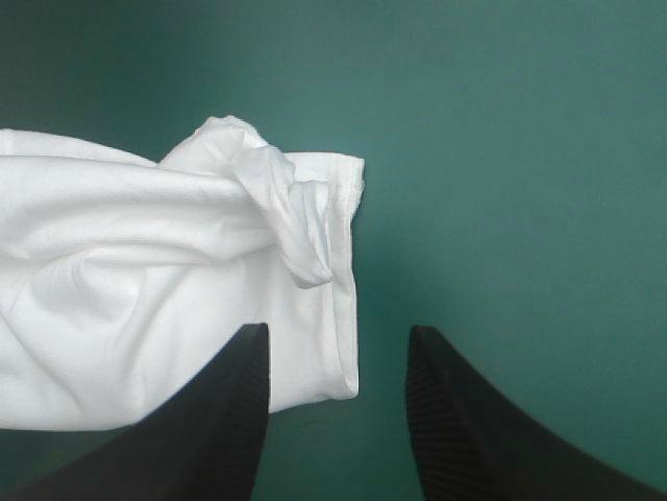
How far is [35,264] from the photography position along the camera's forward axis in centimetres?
23.3

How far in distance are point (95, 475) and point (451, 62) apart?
254 mm

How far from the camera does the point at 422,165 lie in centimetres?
26.8

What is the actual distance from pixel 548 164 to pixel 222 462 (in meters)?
0.234

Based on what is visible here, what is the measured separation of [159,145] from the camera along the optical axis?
0.280m

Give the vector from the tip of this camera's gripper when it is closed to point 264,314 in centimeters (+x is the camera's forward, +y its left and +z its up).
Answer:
(12.8, 3.5, -1.1)

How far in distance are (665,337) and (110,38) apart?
0.326 meters

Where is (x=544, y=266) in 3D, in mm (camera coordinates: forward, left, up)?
(260, -107, -20)

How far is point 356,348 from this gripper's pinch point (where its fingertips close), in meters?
0.140

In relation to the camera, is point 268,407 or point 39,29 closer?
point 268,407

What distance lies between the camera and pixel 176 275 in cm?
23.5

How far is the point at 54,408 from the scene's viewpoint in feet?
0.750

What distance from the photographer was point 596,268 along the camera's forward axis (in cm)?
25.8

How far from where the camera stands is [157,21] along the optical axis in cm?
28.3

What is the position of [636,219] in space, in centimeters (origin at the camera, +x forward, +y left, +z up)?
(25.8, -15.1, 0.3)

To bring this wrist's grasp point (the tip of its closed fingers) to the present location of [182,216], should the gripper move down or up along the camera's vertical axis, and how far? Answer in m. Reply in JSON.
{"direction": "up", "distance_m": 0.036}

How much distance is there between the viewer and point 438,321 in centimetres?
26.3

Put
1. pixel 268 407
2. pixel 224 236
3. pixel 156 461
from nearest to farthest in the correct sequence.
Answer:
pixel 156 461 → pixel 268 407 → pixel 224 236

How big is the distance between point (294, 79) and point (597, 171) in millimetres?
163

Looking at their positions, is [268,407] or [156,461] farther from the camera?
[268,407]

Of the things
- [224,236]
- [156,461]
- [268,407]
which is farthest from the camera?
[224,236]

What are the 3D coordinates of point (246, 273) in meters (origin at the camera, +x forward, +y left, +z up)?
(0.248, 0.041, -0.023)

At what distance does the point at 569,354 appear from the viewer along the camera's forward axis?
25.7cm

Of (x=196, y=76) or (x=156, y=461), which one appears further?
(x=196, y=76)

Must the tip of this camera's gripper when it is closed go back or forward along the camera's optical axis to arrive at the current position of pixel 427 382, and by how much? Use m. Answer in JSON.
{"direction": "back", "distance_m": 0.023}

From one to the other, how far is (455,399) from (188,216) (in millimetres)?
169

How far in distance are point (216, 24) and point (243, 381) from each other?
23.7 centimetres
